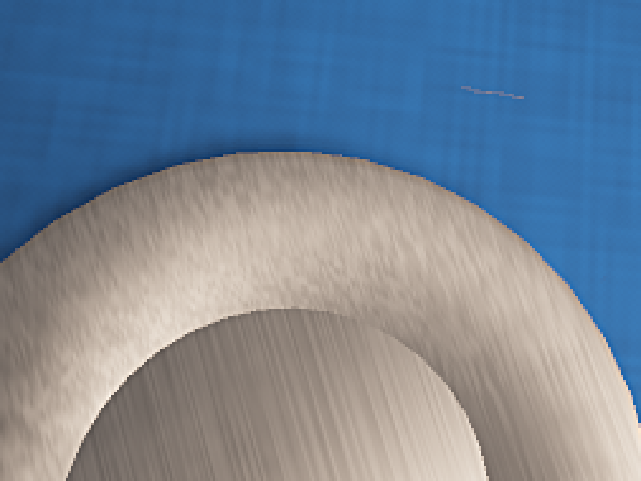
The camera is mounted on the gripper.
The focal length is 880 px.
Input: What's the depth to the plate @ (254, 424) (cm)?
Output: 24.9 centimeters
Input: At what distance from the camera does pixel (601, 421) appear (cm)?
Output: 23.4 centimeters
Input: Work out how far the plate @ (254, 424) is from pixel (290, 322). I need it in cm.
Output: 2.9 centimeters
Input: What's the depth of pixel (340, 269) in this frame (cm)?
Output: 25.2 centimeters
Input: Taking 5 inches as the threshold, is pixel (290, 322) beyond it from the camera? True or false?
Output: True
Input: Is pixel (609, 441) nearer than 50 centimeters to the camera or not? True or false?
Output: True
